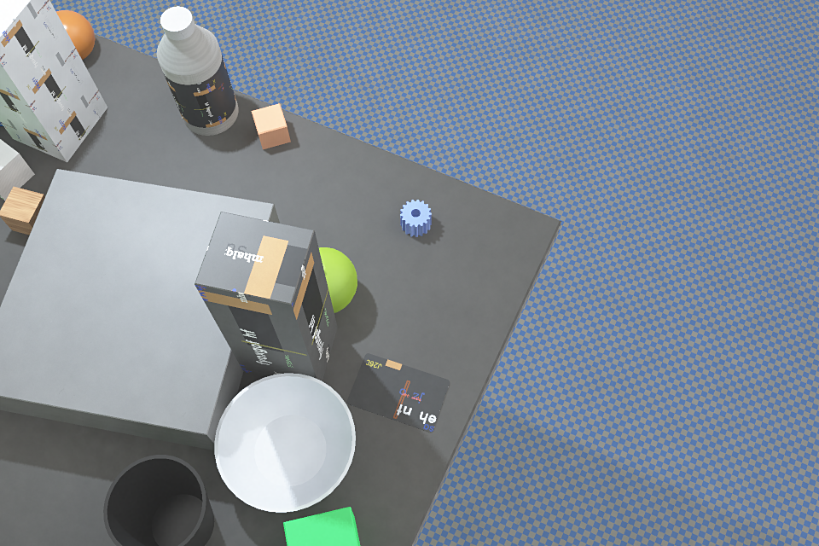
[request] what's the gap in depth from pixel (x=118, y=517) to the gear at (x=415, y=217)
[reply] 16.8 centimeters
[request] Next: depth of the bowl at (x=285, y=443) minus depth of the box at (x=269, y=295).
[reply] 15.8 centimeters
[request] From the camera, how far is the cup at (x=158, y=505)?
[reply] 80.8 centimeters
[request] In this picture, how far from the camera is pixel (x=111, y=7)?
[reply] 205.5 centimeters
